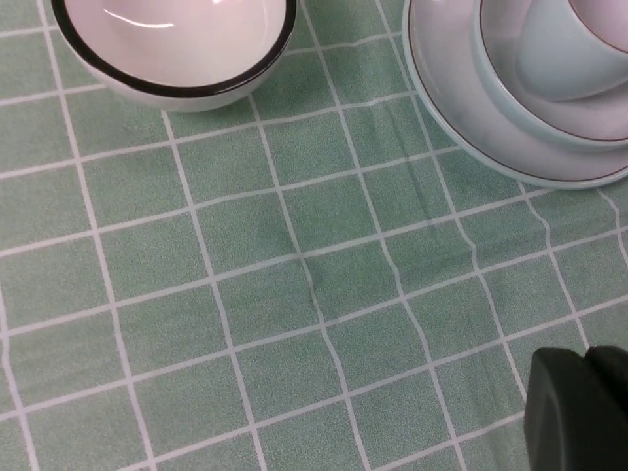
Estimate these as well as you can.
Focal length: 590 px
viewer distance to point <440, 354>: 31.3 cm.
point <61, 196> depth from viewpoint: 30.5 cm.
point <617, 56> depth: 27.8 cm.
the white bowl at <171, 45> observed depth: 30.7 cm.
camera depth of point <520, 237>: 34.0 cm.
